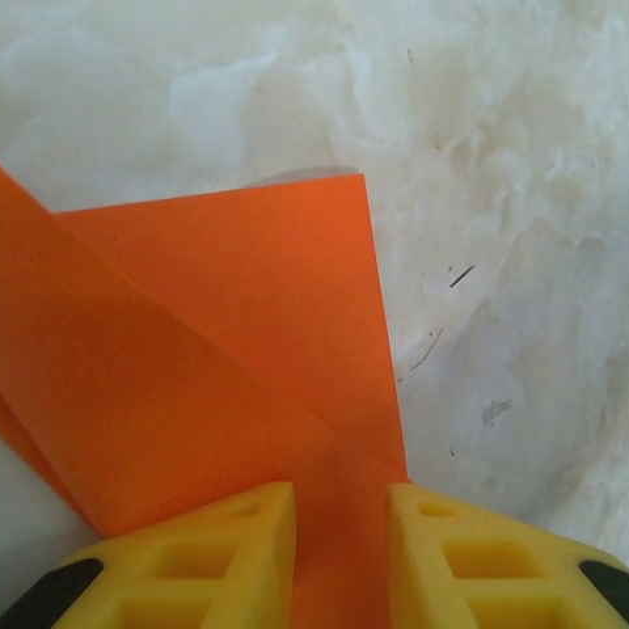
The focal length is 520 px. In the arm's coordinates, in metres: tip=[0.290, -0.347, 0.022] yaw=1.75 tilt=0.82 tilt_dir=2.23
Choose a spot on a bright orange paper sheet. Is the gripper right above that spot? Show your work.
Bright orange paper sheet: pixel (174, 354)
Going straight down, the gripper lands at: (323, 498)
Offset right in the image ≈ -0.027 m
Offset up in the image ≈ 0.030 m
Image right, in the arm's axes = (cos(yaw), sin(yaw)) = (cos(1.75), sin(1.75)) = (-0.178, 0.984)
Image up, in the arm's axes = (-sin(yaw), cos(yaw)) = (-0.984, -0.178)
Move = offset right × image right + offset up × image up = -0.027 × (-0.178, 0.984) + 0.030 × (-0.984, -0.178) = (-0.025, -0.032) m
New position = tip + move = (0.290, -0.347) + (-0.025, -0.032) = (0.265, -0.379) m
Length of the move = √((-0.025)² + (-0.032)²) = 0.041 m
Lined up (within 0.02 m)? 0.041 ≥ 0.02, so no
